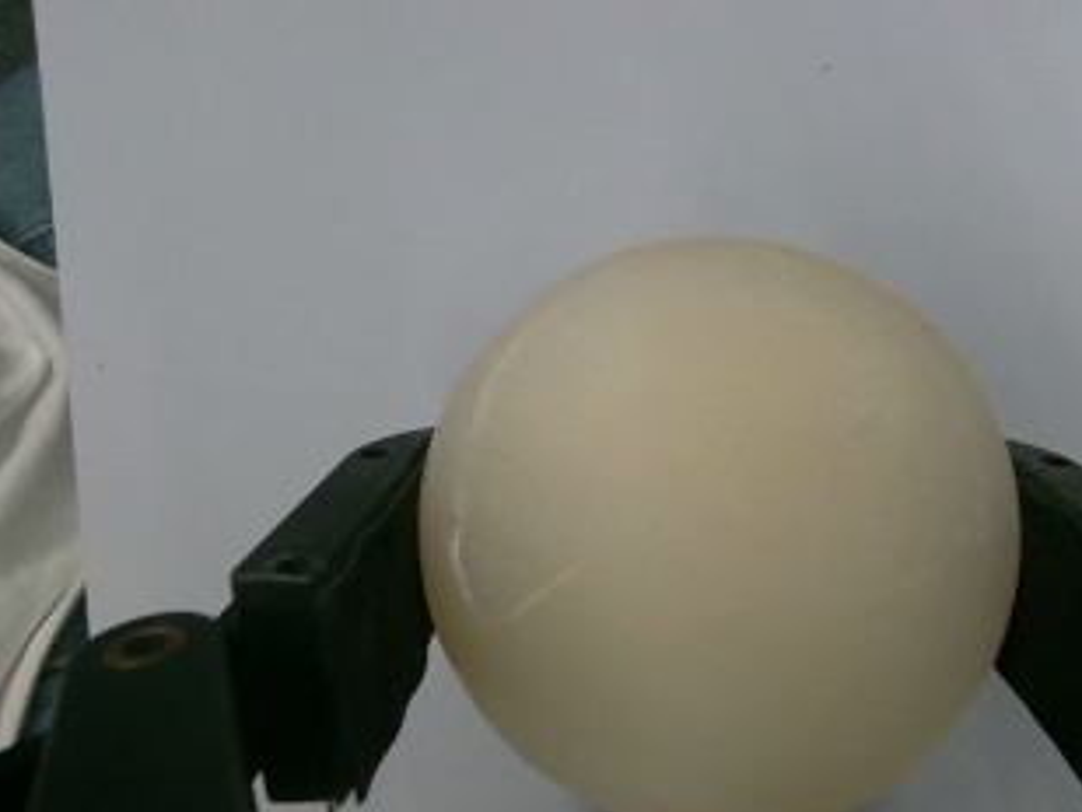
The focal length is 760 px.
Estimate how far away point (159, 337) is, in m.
0.15
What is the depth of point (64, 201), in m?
0.16
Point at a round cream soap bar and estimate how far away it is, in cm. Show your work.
Pixel: (723, 509)
Edge pixels: (421, 537), (1017, 537)
Span in pixels = 1017 - 421 = 596 px
True span: about 6.2 cm
Depth = focal length * true span / span in pixels = 760 * 6.2 / 596 = 7.9 cm
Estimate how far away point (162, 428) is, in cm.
14.3
